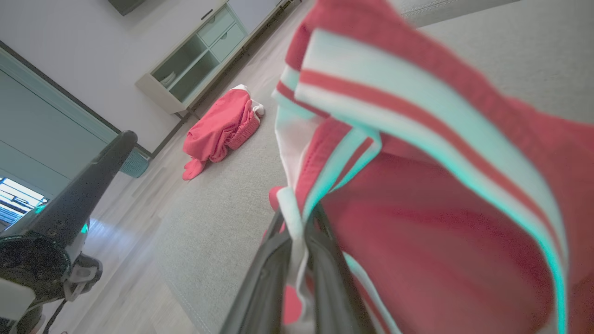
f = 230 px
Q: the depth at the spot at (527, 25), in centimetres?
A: 20.0 centimetres.
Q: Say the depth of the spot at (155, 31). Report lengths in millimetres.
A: Around 1882 millimetres.
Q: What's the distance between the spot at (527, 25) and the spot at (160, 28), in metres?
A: I get 2.506 metres.
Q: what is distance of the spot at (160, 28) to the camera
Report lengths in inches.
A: It's about 74.9 inches away.
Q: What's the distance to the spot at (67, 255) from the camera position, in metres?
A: About 0.137 metres from the camera.
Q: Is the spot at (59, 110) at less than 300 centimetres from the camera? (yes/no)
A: Yes
